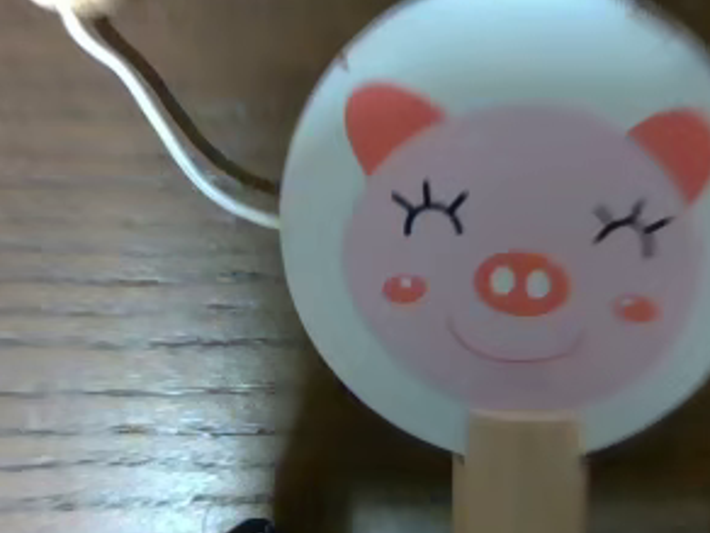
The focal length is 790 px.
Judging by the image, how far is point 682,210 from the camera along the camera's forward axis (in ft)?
0.254

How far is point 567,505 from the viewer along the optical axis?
3.24 inches

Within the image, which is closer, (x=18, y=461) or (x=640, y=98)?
(x=640, y=98)

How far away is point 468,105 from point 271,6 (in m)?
0.025

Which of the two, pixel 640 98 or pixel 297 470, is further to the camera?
pixel 297 470

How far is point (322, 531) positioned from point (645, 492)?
0.133 ft

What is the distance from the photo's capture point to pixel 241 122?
0.092 metres

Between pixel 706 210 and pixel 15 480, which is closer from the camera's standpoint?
pixel 706 210

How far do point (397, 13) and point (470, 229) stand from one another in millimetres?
23

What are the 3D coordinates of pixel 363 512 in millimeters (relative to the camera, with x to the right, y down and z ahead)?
(1, 30, 98)

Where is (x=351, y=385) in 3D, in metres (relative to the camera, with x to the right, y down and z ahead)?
(0.000, 0.013, 0.086)

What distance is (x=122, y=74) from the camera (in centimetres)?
9.3

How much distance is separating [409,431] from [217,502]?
0.029 metres

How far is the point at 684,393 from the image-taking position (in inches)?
3.15

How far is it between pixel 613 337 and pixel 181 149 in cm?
5.2

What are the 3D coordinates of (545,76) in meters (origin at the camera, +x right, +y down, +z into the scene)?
(0.019, -0.019, 0.079)

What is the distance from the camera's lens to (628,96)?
0.254 ft

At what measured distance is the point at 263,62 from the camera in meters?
0.090

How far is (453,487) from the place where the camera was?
0.086 metres

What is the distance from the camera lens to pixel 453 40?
0.080 meters

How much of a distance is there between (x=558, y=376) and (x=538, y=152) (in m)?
0.024
